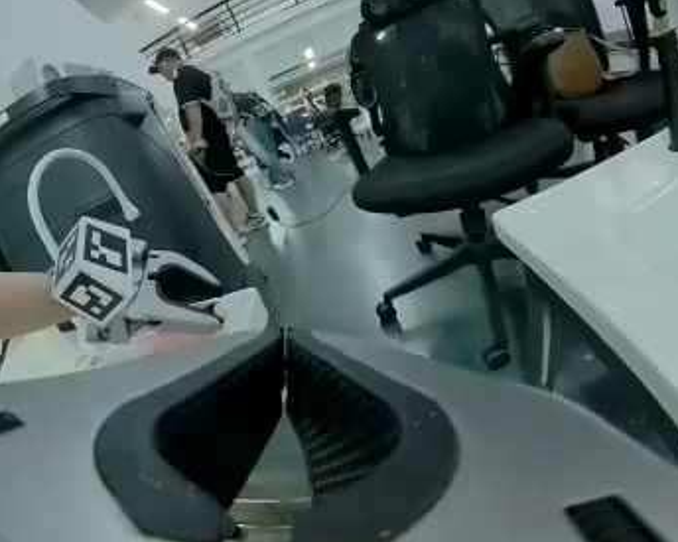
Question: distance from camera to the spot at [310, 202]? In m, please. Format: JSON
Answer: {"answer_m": 2.56}

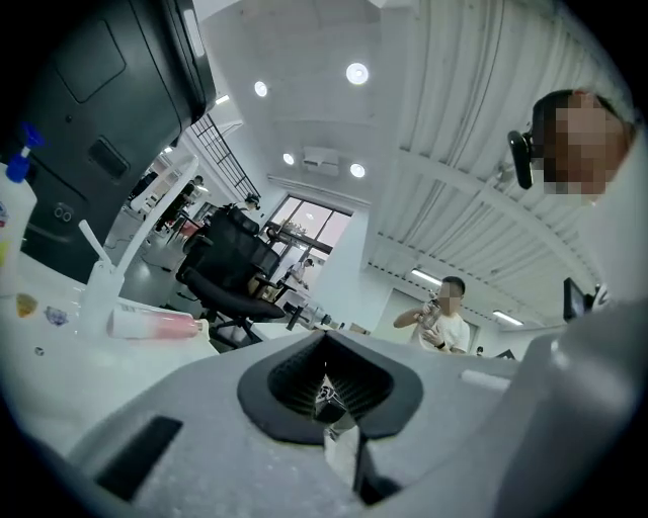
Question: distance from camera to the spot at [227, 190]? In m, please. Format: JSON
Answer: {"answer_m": 4.90}

